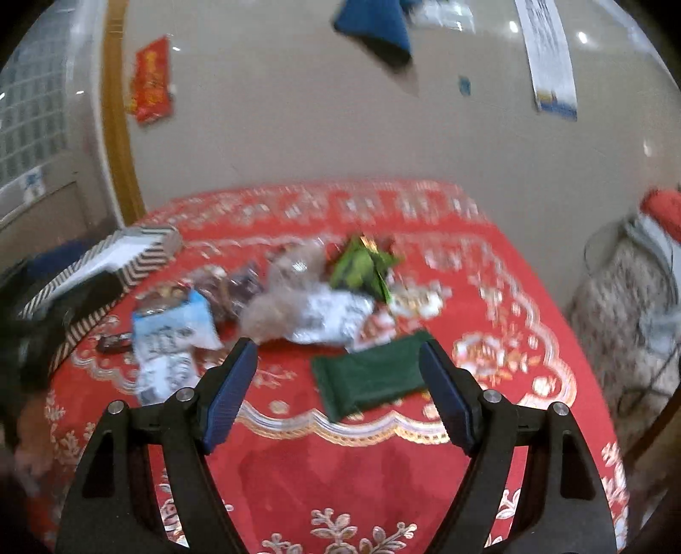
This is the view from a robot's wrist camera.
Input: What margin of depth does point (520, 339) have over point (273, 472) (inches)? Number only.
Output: 2.6
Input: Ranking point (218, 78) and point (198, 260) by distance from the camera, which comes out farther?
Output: point (218, 78)
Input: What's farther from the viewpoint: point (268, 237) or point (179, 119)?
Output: point (179, 119)
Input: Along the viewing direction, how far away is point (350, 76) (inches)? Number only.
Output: 19.2
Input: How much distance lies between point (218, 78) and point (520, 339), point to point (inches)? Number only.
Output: 32.2
